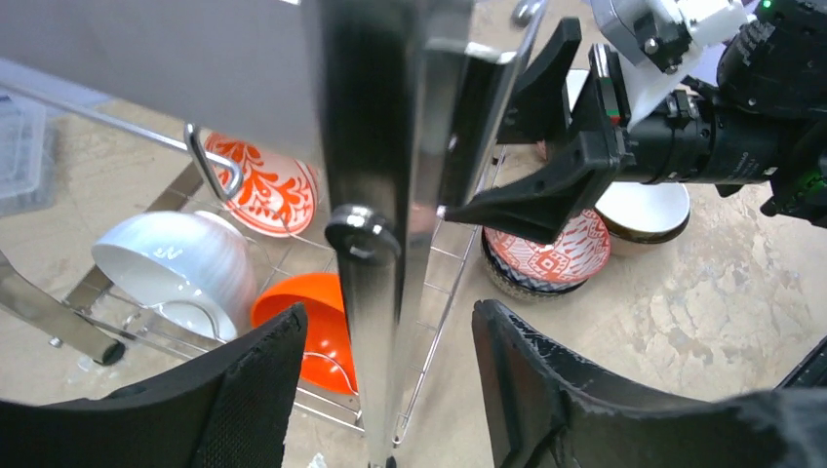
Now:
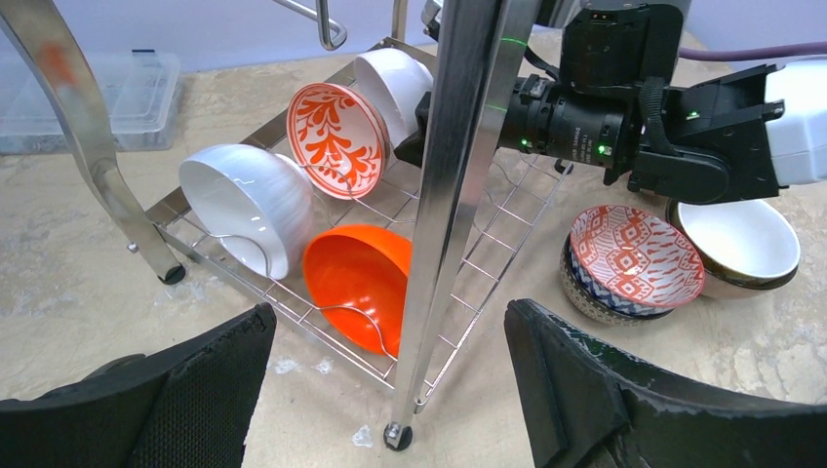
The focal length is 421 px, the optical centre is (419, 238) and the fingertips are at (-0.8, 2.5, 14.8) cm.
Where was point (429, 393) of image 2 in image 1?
[405, 423]
